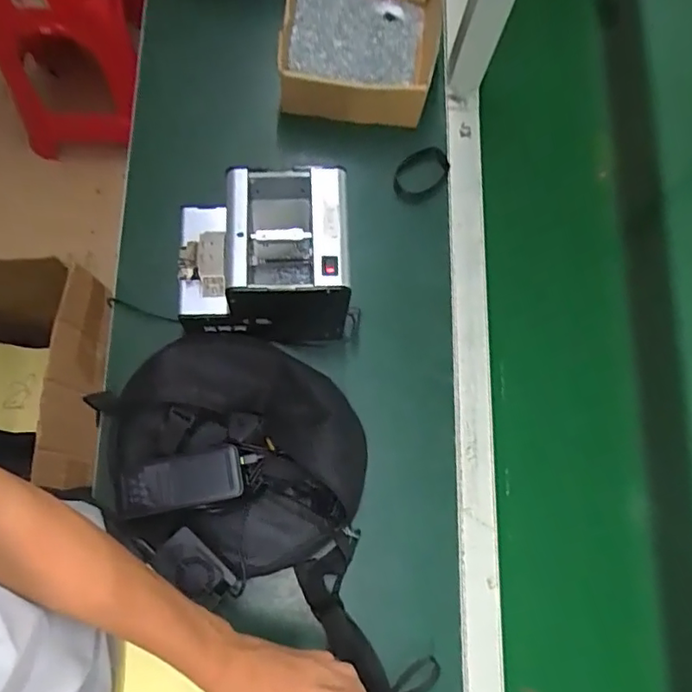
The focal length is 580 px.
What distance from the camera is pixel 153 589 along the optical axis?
424 mm

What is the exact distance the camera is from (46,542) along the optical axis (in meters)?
0.373

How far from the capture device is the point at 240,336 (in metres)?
0.649

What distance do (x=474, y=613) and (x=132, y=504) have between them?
370 millimetres

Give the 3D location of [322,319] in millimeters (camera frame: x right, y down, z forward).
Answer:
(-26, -26, 620)

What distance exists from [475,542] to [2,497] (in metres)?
0.460

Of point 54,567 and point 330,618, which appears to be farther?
point 330,618

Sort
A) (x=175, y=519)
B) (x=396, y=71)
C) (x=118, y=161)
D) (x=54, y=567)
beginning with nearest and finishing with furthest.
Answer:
1. (x=54, y=567)
2. (x=175, y=519)
3. (x=396, y=71)
4. (x=118, y=161)

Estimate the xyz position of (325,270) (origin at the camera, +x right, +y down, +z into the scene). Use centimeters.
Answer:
(-2.0, -6.7, 54.1)

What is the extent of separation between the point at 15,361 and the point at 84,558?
0.717 m

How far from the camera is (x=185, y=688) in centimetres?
55.3

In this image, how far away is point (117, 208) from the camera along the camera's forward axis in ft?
5.063

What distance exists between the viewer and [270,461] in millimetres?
603

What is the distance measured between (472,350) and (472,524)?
0.647 ft

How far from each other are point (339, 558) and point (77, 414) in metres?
0.430

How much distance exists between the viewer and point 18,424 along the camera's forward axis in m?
0.948

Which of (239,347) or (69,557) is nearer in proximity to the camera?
(69,557)

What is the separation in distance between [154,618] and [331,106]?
1.982ft

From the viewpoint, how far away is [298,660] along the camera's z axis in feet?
1.527

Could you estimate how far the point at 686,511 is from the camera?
710 millimetres

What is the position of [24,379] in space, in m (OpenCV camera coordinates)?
(-0.560, 0.059, 0.977)

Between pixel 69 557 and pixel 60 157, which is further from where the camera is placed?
pixel 60 157

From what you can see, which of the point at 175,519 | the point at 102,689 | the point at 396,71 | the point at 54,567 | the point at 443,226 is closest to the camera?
the point at 54,567
